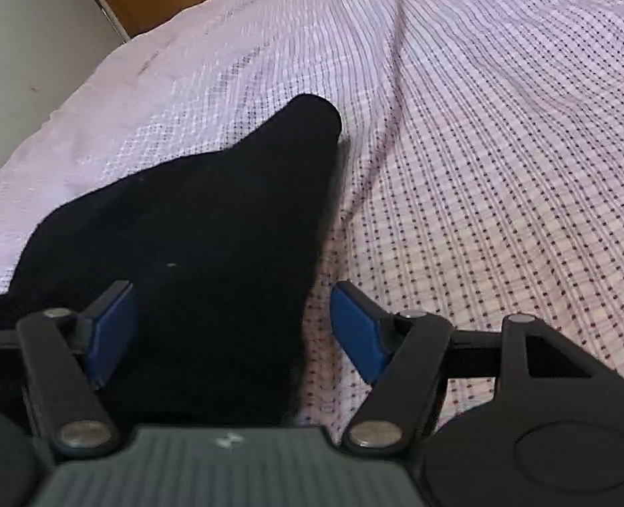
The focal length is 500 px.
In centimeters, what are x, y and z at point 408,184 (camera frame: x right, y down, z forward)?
(5.5, -3.8, 27.9)

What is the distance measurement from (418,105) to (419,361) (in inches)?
11.28

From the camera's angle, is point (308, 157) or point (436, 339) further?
point (308, 157)

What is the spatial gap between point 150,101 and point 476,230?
63.4 cm

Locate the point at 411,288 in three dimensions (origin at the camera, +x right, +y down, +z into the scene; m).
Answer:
(0.044, 0.016, 0.221)

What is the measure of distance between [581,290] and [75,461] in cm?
17.9

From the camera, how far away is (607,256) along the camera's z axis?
0.177 metres

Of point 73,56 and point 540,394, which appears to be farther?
point 73,56

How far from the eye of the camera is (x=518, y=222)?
0.218m

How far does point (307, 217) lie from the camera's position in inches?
10.84

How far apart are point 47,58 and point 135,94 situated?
7.908 feet

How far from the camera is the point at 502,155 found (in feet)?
0.839

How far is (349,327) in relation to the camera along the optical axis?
0.124m

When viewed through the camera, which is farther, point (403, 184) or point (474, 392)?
point (403, 184)

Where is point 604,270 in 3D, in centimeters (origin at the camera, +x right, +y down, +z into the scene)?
(11.6, 1.1, 17.4)

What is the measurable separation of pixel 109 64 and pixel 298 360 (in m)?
1.456

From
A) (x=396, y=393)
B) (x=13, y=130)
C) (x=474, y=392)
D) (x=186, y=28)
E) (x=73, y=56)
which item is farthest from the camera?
(x=73, y=56)

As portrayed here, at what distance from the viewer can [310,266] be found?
0.255 meters

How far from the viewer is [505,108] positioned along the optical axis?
0.285 meters

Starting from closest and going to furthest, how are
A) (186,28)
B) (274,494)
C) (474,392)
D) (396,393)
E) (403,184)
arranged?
(274,494), (396,393), (474,392), (403,184), (186,28)

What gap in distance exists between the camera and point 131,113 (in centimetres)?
73.1

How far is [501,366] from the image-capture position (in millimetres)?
82

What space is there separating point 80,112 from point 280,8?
505 millimetres
